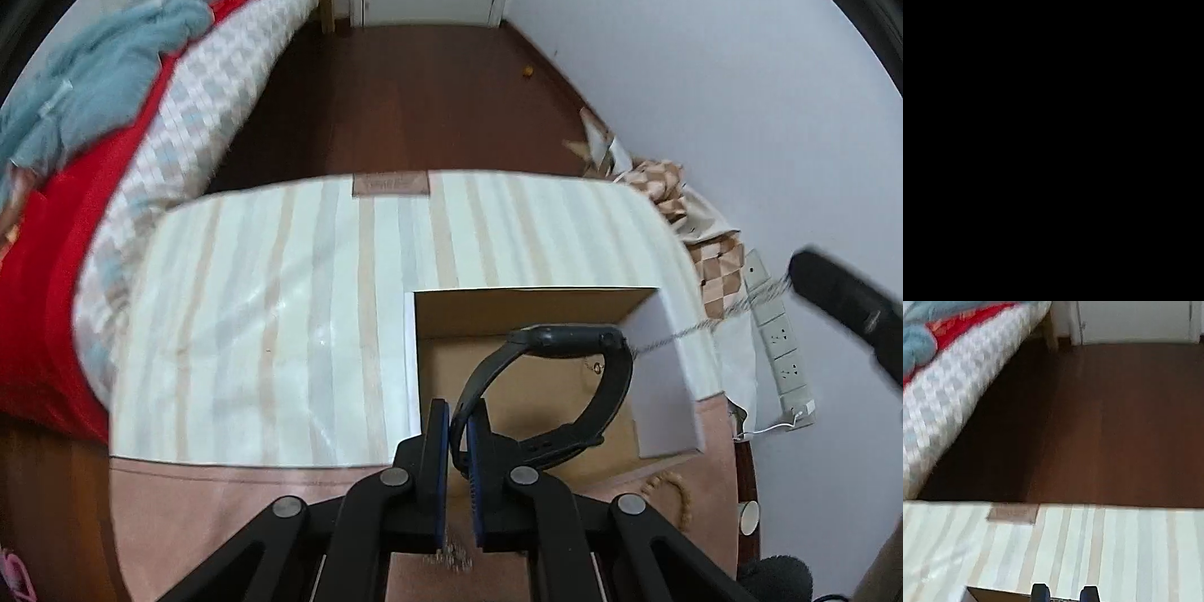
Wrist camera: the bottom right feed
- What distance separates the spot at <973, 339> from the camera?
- 1142 mm
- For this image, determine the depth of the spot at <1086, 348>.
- 2207 mm
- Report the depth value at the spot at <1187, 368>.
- 1791 mm
